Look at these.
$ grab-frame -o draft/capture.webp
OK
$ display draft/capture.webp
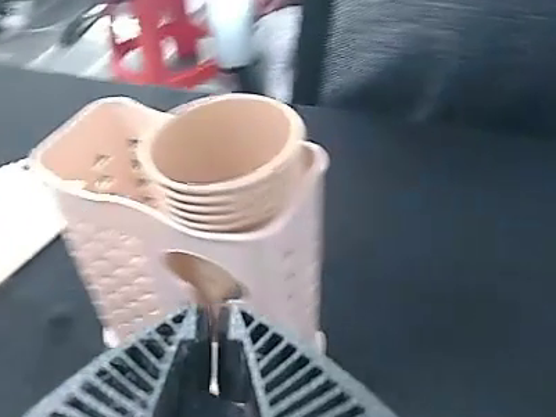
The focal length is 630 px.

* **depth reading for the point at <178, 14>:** 1.8 m
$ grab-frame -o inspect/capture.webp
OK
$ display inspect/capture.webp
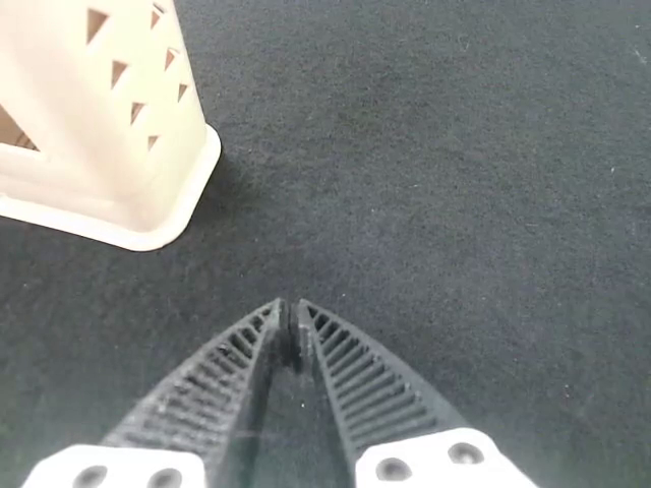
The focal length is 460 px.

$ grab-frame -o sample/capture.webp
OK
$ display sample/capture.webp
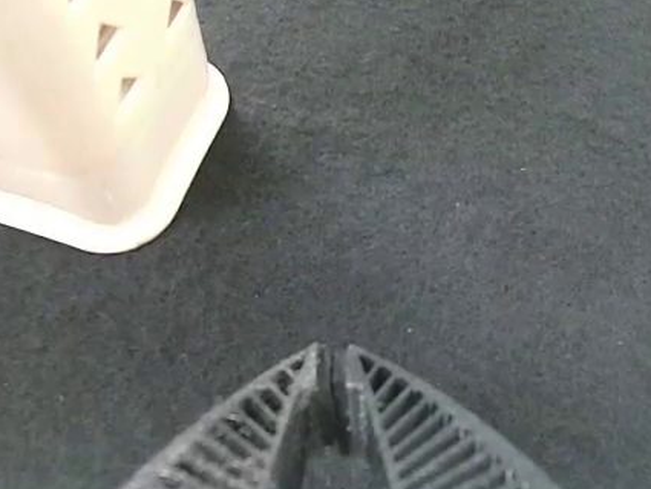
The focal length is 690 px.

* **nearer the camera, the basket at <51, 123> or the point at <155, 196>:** The basket at <51, 123>
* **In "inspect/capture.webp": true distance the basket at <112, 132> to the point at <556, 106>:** 0.2 m
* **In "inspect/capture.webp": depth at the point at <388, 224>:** 0.2 m
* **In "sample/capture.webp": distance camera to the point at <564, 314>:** 0.2 m
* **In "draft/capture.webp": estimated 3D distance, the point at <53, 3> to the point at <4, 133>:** 2.1 m
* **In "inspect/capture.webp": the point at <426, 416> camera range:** 0.1 m
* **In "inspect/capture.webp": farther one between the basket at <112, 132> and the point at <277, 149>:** The point at <277, 149>
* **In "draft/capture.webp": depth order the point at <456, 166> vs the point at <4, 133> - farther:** The point at <4, 133>
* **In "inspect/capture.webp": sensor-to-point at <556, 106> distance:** 0.2 m
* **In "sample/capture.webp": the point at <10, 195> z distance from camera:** 0.2 m
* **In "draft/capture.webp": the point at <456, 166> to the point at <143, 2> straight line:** 1.4 m
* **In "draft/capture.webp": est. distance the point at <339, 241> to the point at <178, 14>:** 1.5 m
